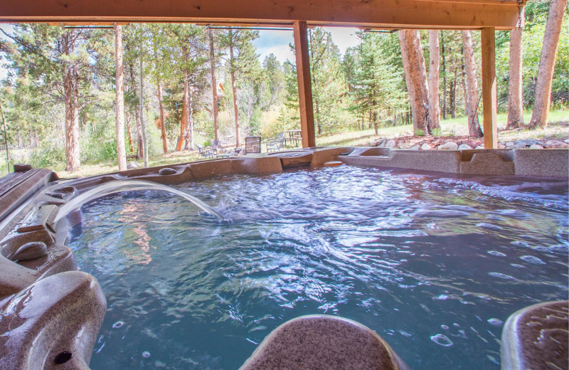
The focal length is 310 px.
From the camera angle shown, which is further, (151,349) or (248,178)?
(248,178)

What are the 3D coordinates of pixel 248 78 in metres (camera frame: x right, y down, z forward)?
(-1.57, -4.65, 13.60)

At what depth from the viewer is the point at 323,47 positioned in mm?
15477

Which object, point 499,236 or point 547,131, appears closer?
point 499,236

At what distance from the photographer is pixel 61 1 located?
10.1ft

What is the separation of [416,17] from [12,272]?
4.89m

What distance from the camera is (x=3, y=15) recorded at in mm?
2951

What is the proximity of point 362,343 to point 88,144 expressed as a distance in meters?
14.1

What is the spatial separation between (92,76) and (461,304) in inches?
484

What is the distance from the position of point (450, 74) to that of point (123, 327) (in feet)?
67.9

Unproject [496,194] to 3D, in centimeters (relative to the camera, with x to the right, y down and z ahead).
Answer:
(157, 7, 231)

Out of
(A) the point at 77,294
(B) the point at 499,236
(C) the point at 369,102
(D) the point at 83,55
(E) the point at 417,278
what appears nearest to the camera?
(A) the point at 77,294

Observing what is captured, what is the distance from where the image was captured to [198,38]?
12.7 m

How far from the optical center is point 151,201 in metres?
3.11

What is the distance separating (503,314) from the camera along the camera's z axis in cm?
100

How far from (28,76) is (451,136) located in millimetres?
11704

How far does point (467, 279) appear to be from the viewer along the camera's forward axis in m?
1.23

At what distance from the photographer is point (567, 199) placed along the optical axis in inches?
79.4

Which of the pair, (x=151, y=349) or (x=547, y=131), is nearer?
(x=151, y=349)

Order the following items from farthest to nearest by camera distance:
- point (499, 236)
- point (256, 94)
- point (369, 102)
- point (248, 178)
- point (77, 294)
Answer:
point (256, 94)
point (369, 102)
point (248, 178)
point (499, 236)
point (77, 294)

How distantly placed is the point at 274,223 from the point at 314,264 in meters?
0.72

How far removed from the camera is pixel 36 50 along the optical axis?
866 cm

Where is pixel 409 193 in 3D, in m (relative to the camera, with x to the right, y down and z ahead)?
(1.04, 0.07, 2.59)
